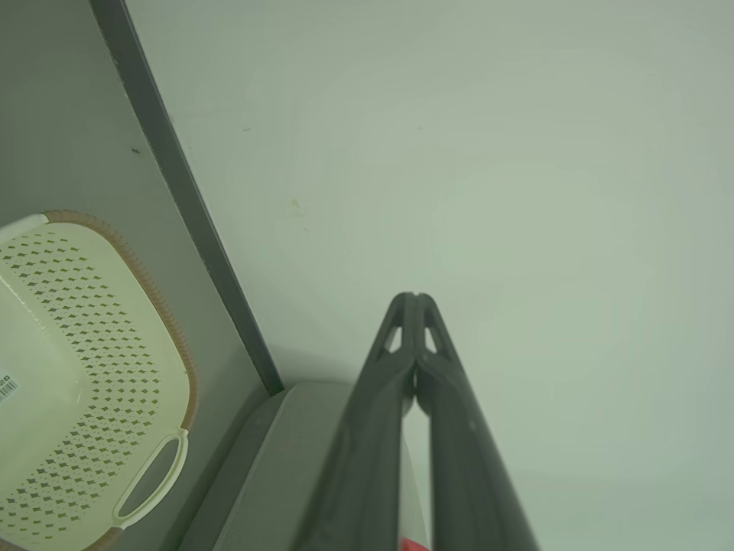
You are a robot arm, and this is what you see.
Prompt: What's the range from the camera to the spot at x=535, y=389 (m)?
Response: 0.674

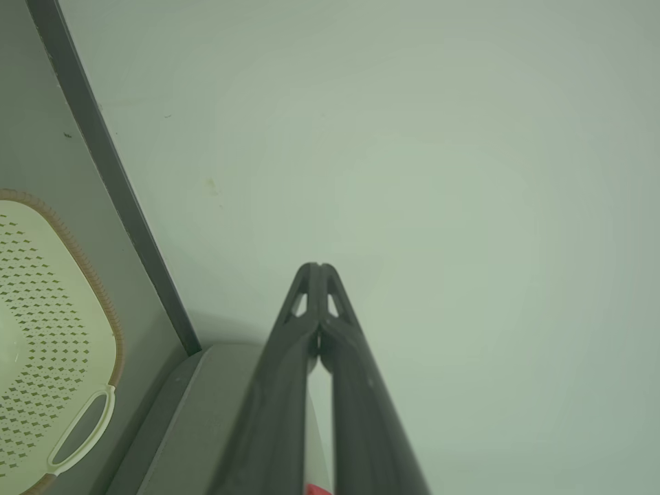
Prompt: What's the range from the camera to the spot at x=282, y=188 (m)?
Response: 0.591

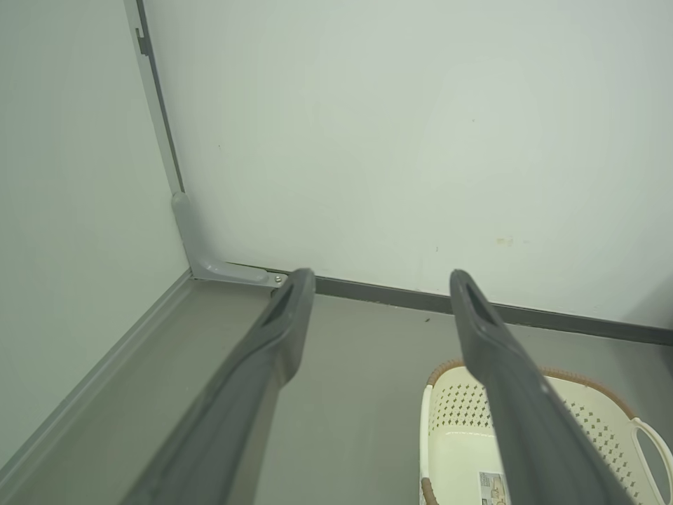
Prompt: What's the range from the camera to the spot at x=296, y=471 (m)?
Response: 0.497

